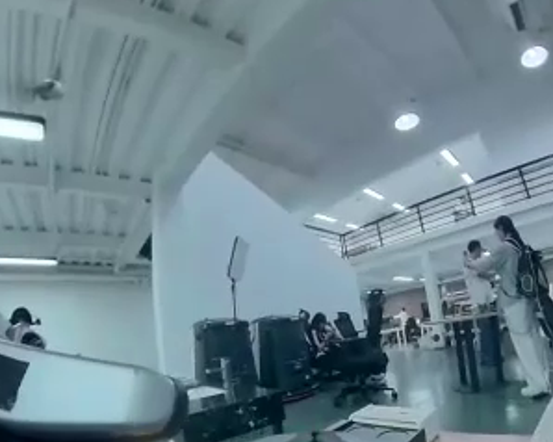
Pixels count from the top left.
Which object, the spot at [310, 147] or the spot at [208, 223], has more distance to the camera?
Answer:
The spot at [310, 147]
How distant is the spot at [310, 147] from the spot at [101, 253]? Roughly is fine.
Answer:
411 cm
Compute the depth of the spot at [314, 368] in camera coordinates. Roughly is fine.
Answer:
307 cm
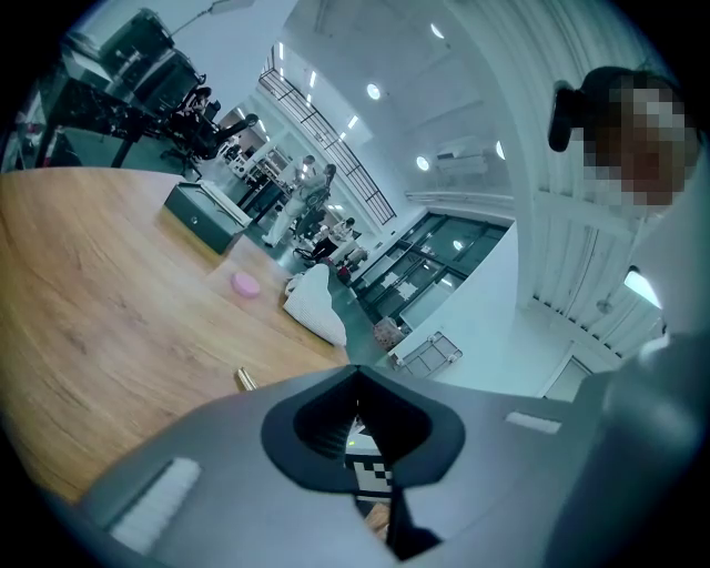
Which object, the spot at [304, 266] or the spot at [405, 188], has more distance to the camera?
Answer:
The spot at [405, 188]
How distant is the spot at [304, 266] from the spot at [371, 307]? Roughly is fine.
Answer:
224 cm
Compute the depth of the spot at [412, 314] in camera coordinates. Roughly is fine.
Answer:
375 cm
